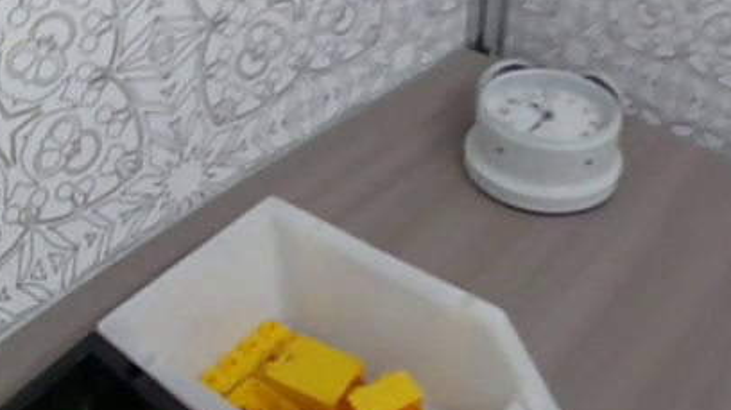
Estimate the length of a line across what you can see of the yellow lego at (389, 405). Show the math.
Real size ≈ 3.8 cm
Opposite edges: (344, 407), (423, 404)
Apparent size = √((423 − 344)² + (407 − 404)²) = 79 px
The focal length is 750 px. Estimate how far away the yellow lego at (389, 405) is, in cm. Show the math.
Depth = focal length × real size ÷ apparent size = 750 × 3.8 ÷ 79 = 36.1 cm
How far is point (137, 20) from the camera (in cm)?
42.5
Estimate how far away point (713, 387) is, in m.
0.398
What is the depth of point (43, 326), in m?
0.411
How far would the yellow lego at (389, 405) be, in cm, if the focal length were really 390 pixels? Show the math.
Depth = focal length × real size ÷ apparent size = 390 × 3.8 ÷ 79 = 18.8 cm
